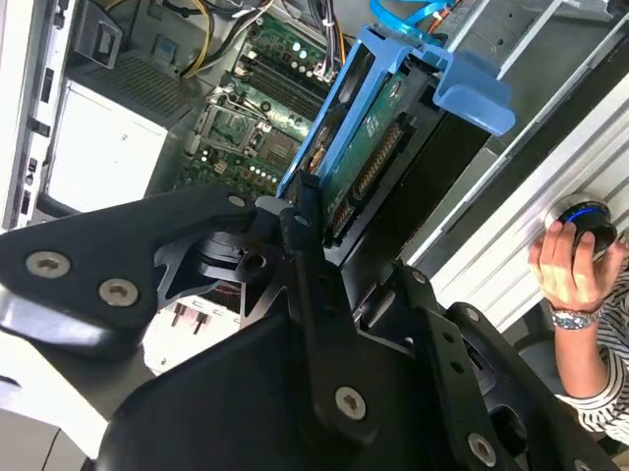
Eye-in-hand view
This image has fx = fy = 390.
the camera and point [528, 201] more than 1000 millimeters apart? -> No
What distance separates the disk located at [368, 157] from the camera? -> 117 millimeters
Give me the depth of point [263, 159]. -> 464 millimeters
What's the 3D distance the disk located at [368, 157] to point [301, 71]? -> 318 millimeters
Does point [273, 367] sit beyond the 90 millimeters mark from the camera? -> No
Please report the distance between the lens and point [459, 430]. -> 68 millimeters
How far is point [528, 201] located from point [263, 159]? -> 343 millimeters
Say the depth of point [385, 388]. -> 78 millimeters
